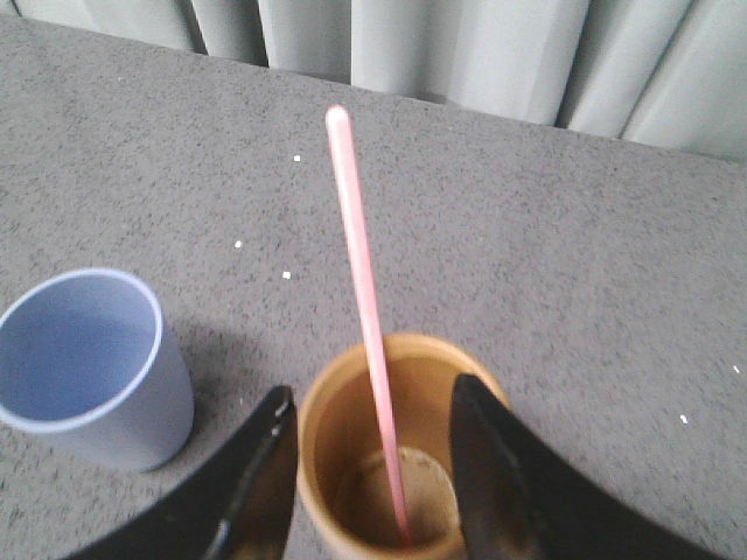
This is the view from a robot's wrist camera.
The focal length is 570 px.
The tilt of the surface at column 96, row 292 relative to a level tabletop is 80 degrees.
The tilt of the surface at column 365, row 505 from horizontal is 5 degrees.
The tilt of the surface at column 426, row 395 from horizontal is 86 degrees.
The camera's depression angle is 56 degrees.
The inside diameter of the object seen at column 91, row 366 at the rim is 7.1 cm.
